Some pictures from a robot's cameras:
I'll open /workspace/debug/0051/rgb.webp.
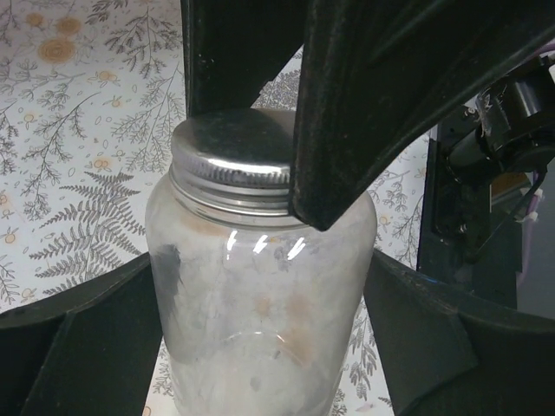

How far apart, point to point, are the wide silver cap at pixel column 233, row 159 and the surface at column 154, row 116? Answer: 34.9 cm.
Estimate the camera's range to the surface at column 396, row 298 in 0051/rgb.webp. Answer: 10.7 cm.
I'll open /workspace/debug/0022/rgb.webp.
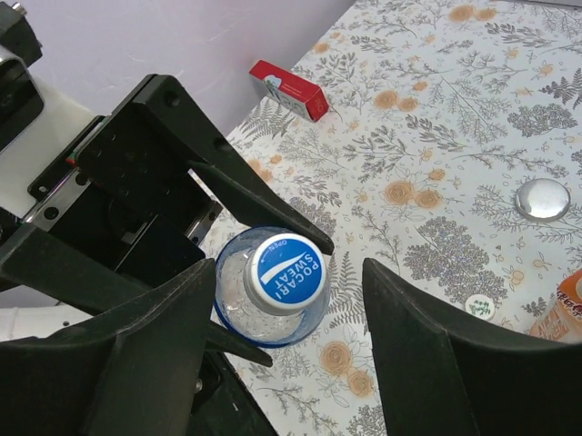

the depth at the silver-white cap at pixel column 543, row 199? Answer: 40.4 cm.
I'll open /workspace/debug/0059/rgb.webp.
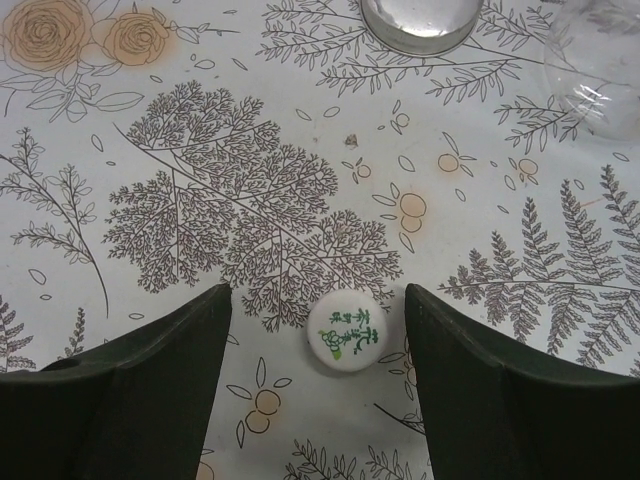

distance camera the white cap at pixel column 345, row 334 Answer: 14.1 cm.
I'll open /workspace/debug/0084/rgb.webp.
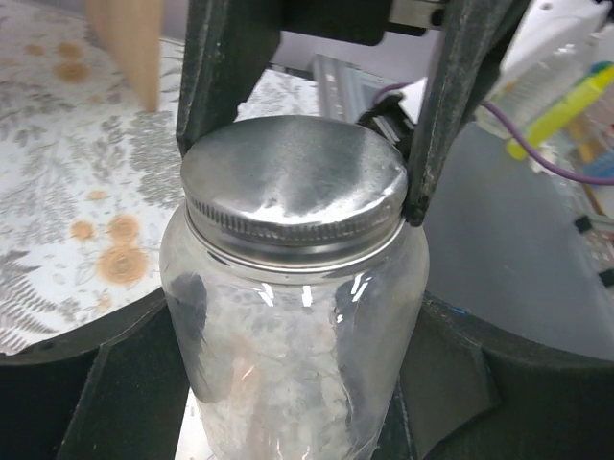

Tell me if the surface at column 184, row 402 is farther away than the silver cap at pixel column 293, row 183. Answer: Yep.
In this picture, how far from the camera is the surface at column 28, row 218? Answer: 37.1 cm.
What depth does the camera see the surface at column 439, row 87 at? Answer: 8.1 cm.
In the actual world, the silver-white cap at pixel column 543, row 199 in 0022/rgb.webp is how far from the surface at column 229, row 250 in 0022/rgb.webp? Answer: 39.3 cm.
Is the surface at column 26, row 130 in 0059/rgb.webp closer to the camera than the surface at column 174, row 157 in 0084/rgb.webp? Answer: Yep.
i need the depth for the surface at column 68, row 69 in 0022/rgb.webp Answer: 53.5 cm.
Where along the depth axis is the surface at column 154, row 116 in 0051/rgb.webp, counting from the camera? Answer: 38.7 cm.
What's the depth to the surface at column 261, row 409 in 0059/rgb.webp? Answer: 14.7 cm.
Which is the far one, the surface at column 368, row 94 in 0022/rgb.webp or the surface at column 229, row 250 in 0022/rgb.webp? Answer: The surface at column 368, row 94 in 0022/rgb.webp.
